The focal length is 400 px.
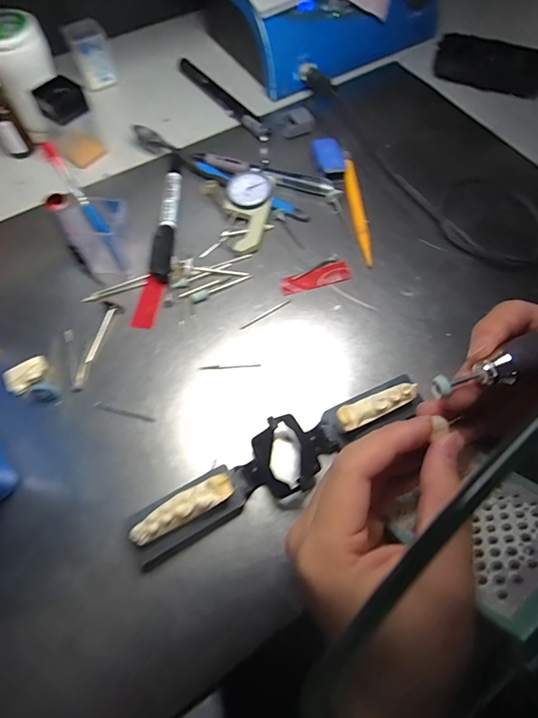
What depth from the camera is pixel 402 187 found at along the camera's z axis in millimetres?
345

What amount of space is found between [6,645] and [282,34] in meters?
0.496

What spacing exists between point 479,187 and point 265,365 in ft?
0.785

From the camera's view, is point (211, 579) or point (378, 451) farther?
point (211, 579)

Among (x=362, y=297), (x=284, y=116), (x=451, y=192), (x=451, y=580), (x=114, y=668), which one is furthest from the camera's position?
(x=284, y=116)

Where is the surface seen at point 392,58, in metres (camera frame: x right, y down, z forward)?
(0.141, -0.344, 0.443)

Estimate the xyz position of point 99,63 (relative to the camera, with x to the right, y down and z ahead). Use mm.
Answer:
(-173, -301, 390)

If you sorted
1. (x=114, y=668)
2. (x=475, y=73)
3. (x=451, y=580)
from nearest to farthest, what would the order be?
(x=451, y=580) < (x=114, y=668) < (x=475, y=73)

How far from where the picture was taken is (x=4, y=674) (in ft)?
0.694

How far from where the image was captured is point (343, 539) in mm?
172

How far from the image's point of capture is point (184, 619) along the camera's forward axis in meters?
0.226

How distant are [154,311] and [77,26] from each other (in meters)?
0.310

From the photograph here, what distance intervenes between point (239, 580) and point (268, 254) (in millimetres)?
226

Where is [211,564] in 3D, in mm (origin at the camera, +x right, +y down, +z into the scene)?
(-32, 114, 234)

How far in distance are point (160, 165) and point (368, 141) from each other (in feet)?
0.644

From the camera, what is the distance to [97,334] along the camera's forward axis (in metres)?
0.289

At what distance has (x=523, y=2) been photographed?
772 mm

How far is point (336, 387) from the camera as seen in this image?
27.6 cm

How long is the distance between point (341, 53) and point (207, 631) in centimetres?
51.7

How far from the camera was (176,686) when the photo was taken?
21.9cm

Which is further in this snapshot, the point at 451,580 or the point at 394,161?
the point at 394,161

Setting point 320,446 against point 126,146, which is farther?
point 126,146

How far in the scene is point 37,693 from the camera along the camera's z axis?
8.23 inches
